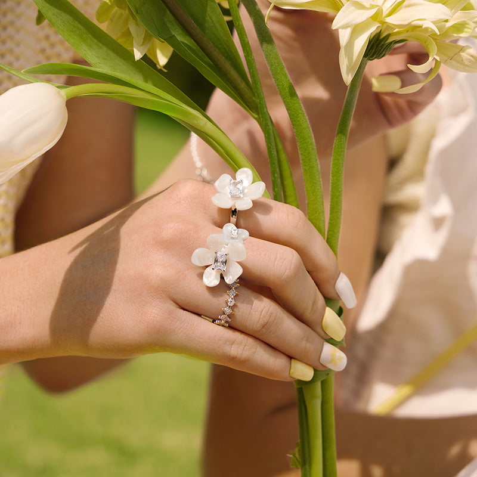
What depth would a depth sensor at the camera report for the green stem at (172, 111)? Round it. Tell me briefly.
Maybe 34 cm.

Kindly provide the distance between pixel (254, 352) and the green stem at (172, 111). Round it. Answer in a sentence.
It comes to 11 cm.

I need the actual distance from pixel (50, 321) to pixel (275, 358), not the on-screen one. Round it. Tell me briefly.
Roughly 11 cm.

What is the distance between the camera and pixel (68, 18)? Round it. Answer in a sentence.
That's 35 cm.

